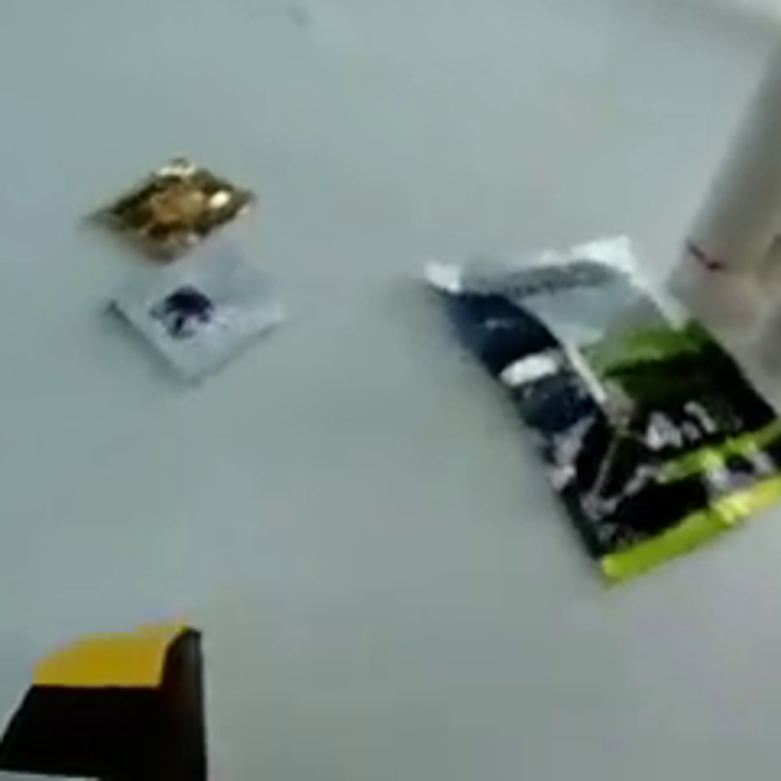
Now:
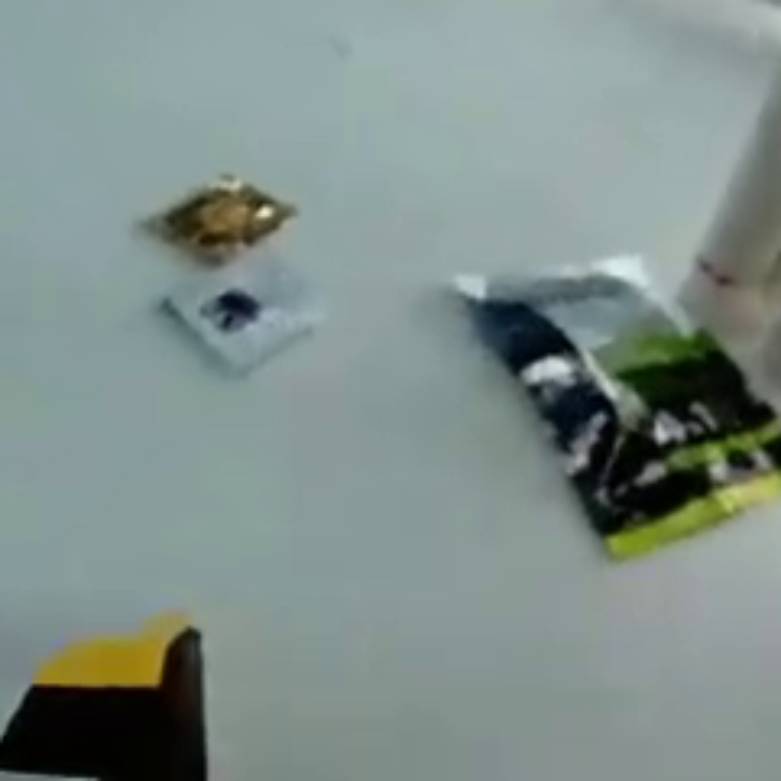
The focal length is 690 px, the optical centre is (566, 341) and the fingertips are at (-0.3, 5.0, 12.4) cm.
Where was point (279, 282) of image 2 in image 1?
[234, 278]
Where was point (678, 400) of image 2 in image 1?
[673, 400]
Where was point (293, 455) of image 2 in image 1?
[254, 472]
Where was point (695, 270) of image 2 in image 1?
[684, 255]
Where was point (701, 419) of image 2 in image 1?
[697, 421]
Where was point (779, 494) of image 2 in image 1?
[780, 498]
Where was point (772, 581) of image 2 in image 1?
[774, 588]
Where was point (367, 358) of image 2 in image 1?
[335, 358]
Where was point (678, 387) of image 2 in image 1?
[672, 385]
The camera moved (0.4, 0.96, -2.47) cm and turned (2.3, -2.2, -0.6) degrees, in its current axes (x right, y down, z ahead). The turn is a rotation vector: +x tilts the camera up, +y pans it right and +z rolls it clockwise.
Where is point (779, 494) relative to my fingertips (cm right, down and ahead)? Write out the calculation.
In image 1: (780, 498)
Lens distortion: small
Corrected for the turn = (780, 498) rotated by (-2.3, 2.2, 0.6) degrees = (810, 532)
Disparity in y = 532 - 494 = 38 px
Pixels from centre = 532 - 341 = 191 px
Depth = (focal length · move down - pixels from centre · move ahead) / disparity = (690 · 0.96 - 191 · (-2.47)) / 38 = (662.4 - (-471.77)) / 38 = 1134.17 / 38 = 29.8 cm
Right of the camera ≈ 9.7 cm
Down from the camera ≈ 6.9 cm
Offset = (right, down, depth) - fingertips = (9.7, 6.9, 29.8) - (-0.3, 5.0, 12.4) = (10.0, 1.9, 17.4) cm
Would the fingertips close on that exact spot? no
